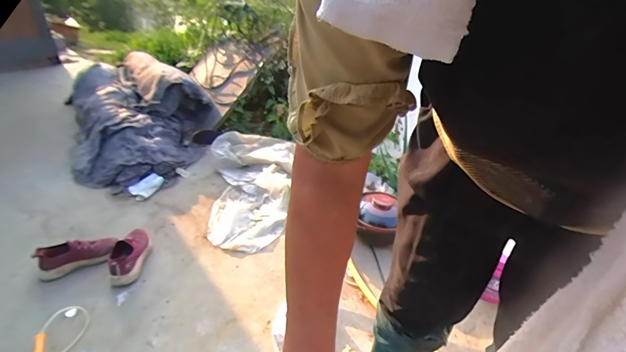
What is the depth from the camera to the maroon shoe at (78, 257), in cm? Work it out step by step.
Edge pixels: (33, 257), (117, 238)
Actual size parallel to the image plane ≈ 32.0 cm
Apparent size = √((117 - 33)² + (257 - 238)²) = 86 px
Focal length ≈ 330 px
Distance from the camera = focal length × actual size / apparent size = 330 × 32.0 / 86 = 122.8 cm
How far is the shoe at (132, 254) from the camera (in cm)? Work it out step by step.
Edge pixels: (141, 228), (115, 286)
Actual size parallel to the image plane ≈ 23.7 cm
Apparent size = √((141 - 115)² + (286 - 228)²) = 64 px
Distance from the camera = focal length × actual size / apparent size = 330 × 23.7 / 64 = 122.2 cm
